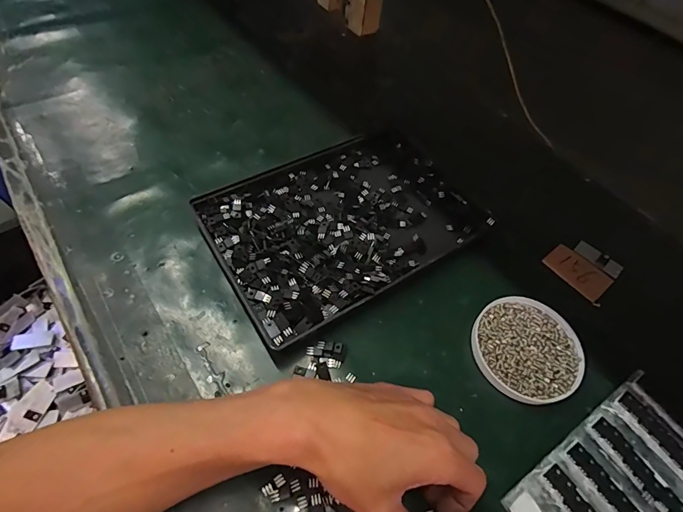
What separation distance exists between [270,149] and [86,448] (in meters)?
0.37

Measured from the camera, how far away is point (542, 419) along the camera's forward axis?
32.8 centimetres

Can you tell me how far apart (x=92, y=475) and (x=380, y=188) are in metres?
0.37

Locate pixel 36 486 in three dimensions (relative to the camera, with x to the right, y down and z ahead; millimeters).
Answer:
(-186, 141, 235)

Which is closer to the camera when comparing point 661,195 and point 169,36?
point 169,36

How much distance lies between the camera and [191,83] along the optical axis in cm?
55.6

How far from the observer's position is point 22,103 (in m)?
0.50

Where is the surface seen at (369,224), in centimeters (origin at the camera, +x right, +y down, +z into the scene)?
(3.0, -3.4, 41.5)

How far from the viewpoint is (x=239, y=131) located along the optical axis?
51.0 cm

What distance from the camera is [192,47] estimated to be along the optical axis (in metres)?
0.60

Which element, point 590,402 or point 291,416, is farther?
point 590,402

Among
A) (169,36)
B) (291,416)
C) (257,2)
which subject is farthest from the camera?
(257,2)

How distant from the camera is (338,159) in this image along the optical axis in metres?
0.48

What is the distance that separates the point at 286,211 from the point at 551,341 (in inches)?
11.73

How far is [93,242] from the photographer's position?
398 mm

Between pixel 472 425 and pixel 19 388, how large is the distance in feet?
1.80

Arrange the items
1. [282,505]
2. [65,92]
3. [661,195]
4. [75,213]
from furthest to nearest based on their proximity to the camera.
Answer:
[661,195] → [65,92] → [75,213] → [282,505]

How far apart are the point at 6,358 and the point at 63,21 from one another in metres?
0.54

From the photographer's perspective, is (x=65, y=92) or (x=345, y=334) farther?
(x=65, y=92)

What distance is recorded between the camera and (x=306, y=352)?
1.146 ft

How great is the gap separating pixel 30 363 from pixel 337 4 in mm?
752

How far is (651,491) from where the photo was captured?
0.30 m

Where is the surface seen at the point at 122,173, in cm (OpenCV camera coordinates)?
(-25.9, -9.7, 45.6)
